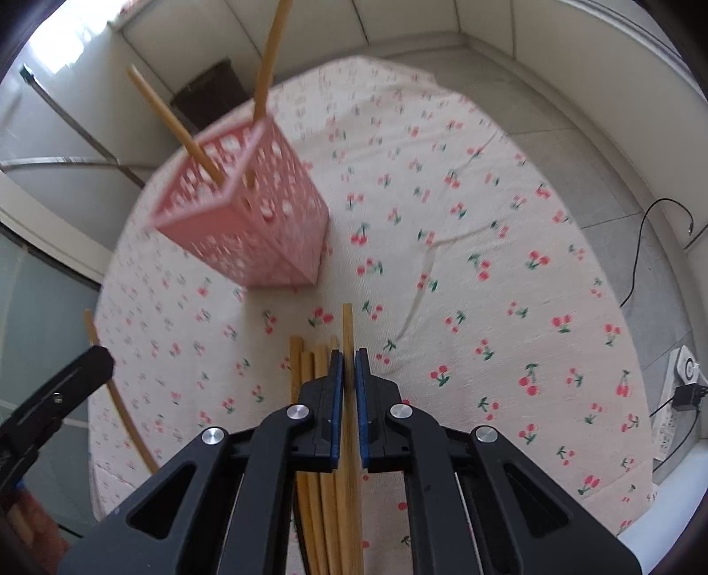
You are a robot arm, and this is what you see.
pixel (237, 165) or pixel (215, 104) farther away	Pixel (215, 104)
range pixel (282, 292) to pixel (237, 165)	0.109 m
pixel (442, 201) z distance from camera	0.186 m
